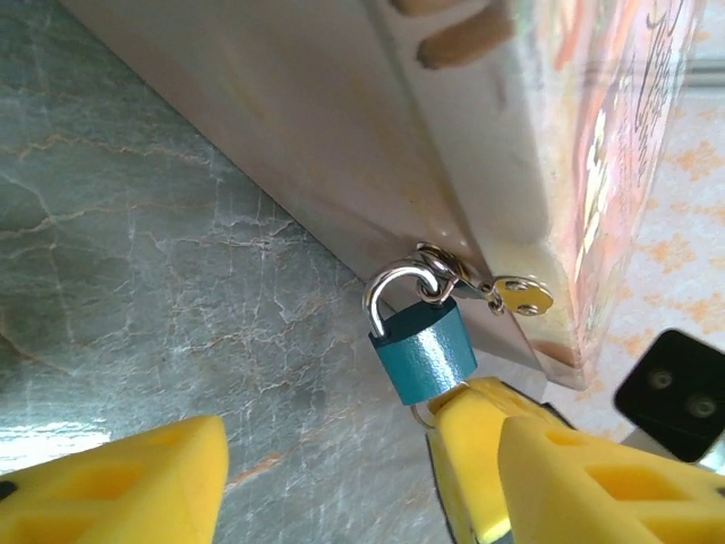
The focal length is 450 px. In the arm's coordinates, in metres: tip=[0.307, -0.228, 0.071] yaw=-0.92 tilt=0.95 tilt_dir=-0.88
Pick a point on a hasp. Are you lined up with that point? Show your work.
Hasp: pixel (448, 271)
Where the gripper would land if it went straight down: (193, 348)
Error right in the picture ≈ 0.037 m
Error up in the picture ≈ 0.025 m
Picture right, in the arm's axes = (cos(yaw), sin(yaw)) = (cos(-0.92), sin(-0.92)) = (0.606, -0.796)
Picture up, in the arm's axes = (-sin(yaw), cos(yaw)) = (0.796, 0.606)
Move = error right · picture right + error up · picture up = 0.037 · (0.606, -0.796) + 0.025 · (0.796, 0.606) = (0.042, -0.014) m
Target = tip + move = (0.307, -0.228) + (0.042, -0.014) = (0.349, -0.242) m
Length of the move = √(0.042² + (-0.014)²) = 0.044 m
Lined up (within 0.02 m)? 0.044 ≥ 0.02, so no
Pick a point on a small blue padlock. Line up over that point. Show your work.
Small blue padlock: pixel (421, 346)
Where the gripper would land if it went straight down: (193, 348)
Error right in the picture ≈ 0.031 m
Error up in the picture ≈ 0.005 m
Picture right, in the arm's axes = (cos(yaw), sin(yaw)) = (cos(-0.92), sin(-0.92)) = (0.606, -0.796)
Picture up, in the arm's axes = (-sin(yaw), cos(yaw)) = (0.796, 0.606)
Move = error right · picture right + error up · picture up = 0.031 · (0.606, -0.796) + 0.005 · (0.796, 0.606) = (0.023, -0.022) m
Target = tip + move = (0.307, -0.228) + (0.023, -0.022) = (0.330, -0.250) m
Length of the move = √(0.023² + (-0.022)²) = 0.032 m
Lined up already (within 0.02 m)? 0.032 ≥ 0.02, so no
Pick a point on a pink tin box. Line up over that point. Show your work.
Pink tin box: pixel (476, 149)
Where the gripper would land if it went straight down: (193, 348)
Error right in the picture ≈ 0.008 m
Error up in the picture ≈ 0.059 m
Picture right, in the arm's axes = (cos(yaw), sin(yaw)) = (cos(-0.92), sin(-0.92)) = (0.606, -0.796)
Picture up, in the arm's axes = (-sin(yaw), cos(yaw)) = (0.796, 0.606)
Move = error right · picture right + error up · picture up = 0.008 · (0.606, -0.796) + 0.059 · (0.796, 0.606) = (0.052, 0.029) m
Target = tip + move = (0.307, -0.228) + (0.052, 0.029) = (0.359, -0.199) m
Length of the move = √(0.052² + 0.029²) = 0.060 m
Lined up already (within 0.02 m)? 0.060 ≥ 0.02, so no
